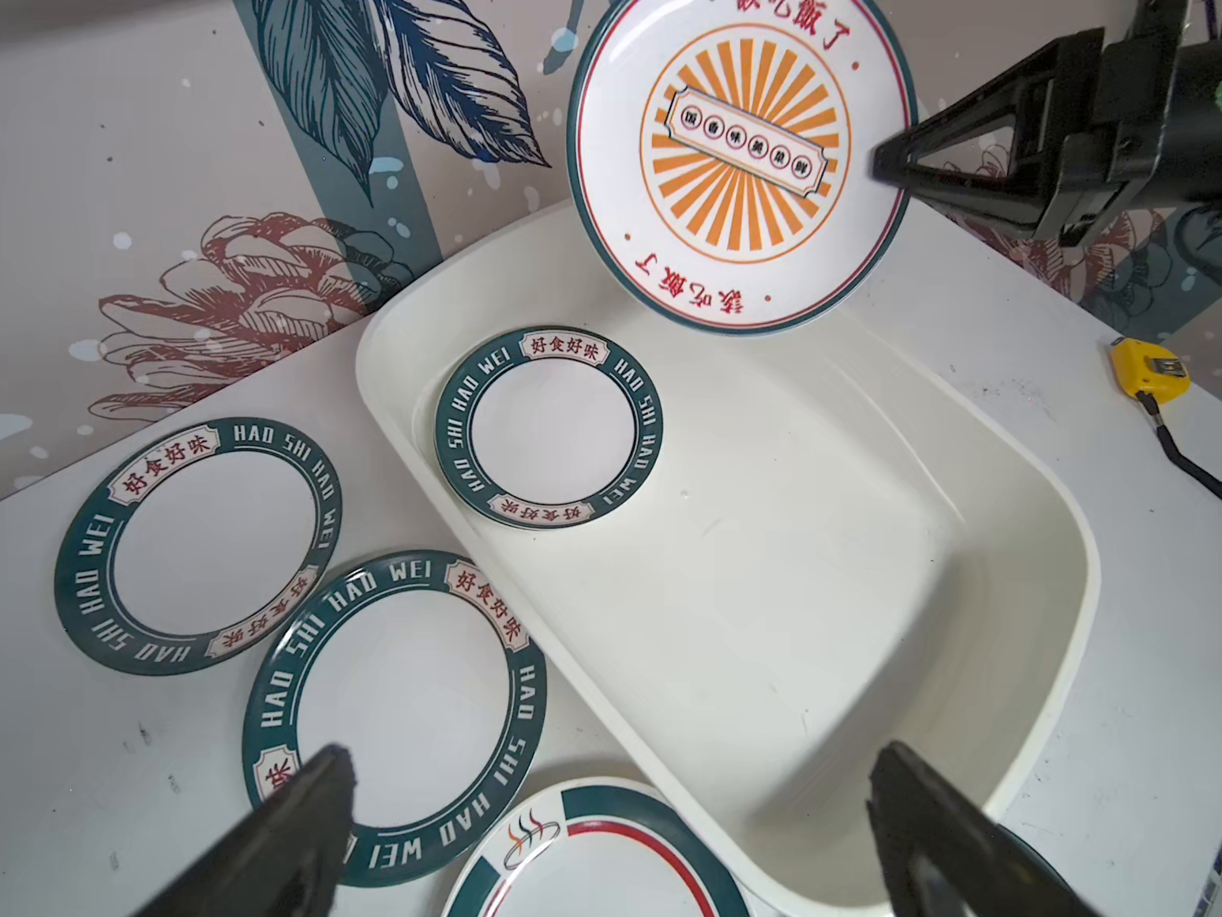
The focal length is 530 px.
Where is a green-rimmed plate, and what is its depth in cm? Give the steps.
Position in the image: (401, 673)
Endpoints: (293, 623), (505, 808)
Span in pixels = sqrt((505 - 293)^2 + (808 - 623)^2) = 281 px
Real span ≈ 17.7 cm
Distance = focal length * real span / span in pixels = 530 * 17.7 / 281 = 33.4 cm
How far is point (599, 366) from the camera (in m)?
0.462
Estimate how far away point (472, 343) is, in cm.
46.0
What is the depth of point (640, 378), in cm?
45.1
